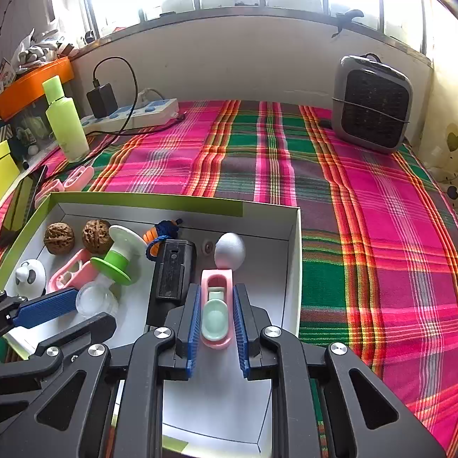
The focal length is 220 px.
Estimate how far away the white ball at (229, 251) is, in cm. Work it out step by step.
Physical size ≈ 2.0 cm
Endpoints: (214, 249), (245, 253)
Size in the image = √((245 − 214)² + (253 − 249)²) = 31 px
Distance = focal length × physical size ÷ size in the image = 220 × 2.0 ÷ 31 = 14.2 cm
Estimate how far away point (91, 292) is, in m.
0.127
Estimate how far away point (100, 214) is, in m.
0.187
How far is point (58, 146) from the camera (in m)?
0.380
